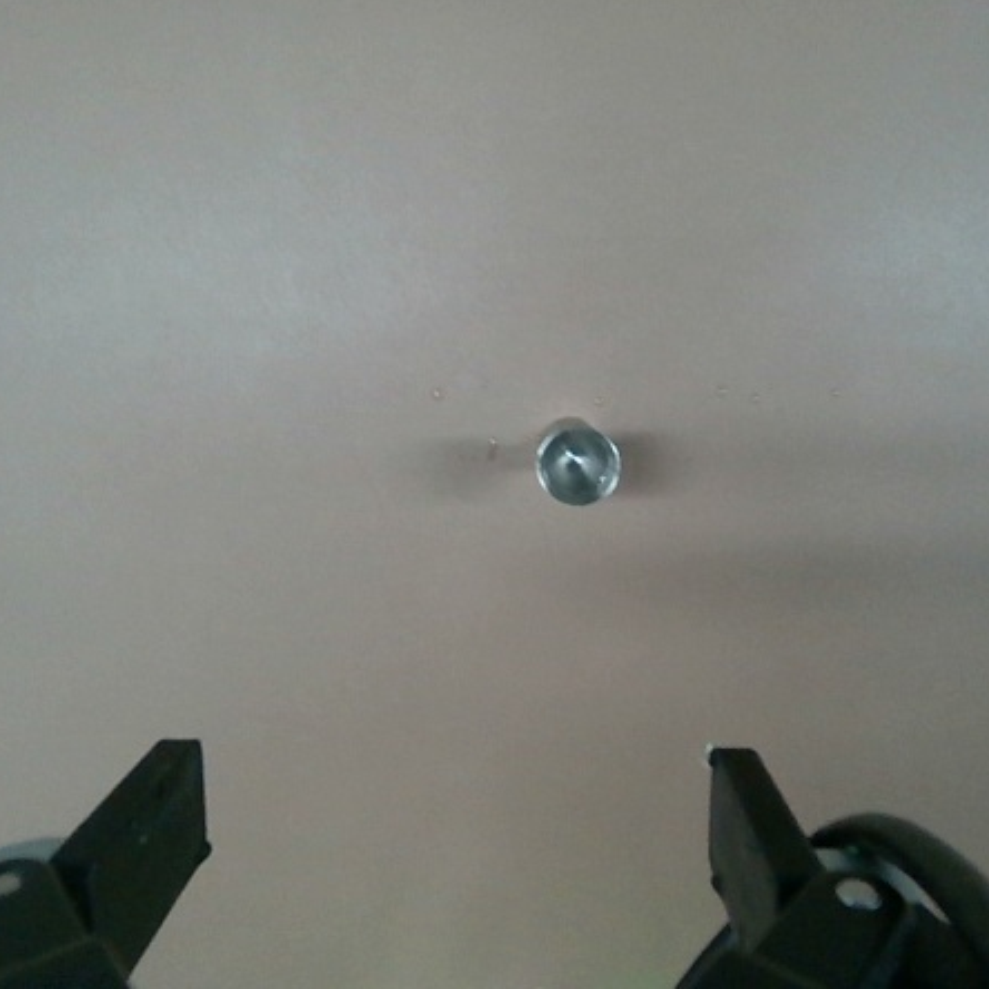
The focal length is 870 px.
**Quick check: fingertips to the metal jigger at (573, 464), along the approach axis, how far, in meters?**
0.350m.

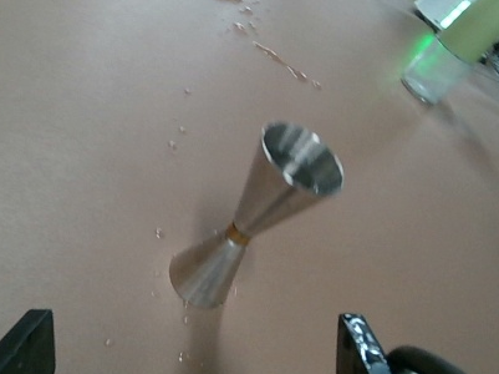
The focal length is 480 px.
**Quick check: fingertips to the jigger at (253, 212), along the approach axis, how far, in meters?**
0.083m.

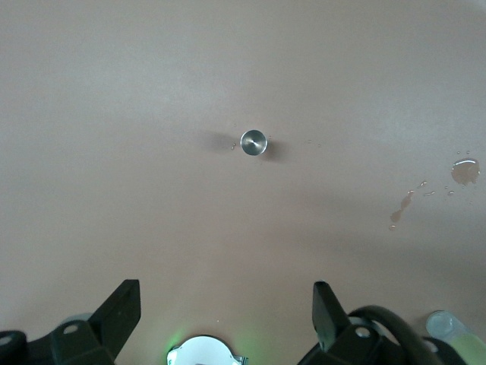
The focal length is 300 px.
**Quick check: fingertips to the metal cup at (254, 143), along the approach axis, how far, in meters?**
0.397m.

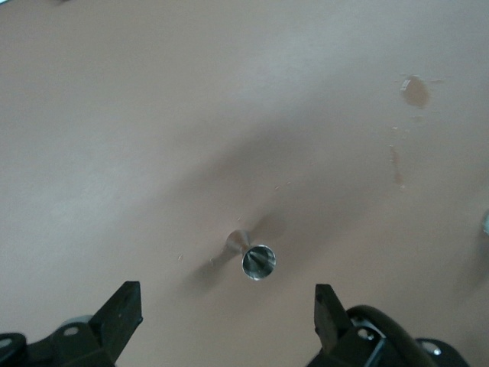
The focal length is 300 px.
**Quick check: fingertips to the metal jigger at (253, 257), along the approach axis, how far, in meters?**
0.238m.

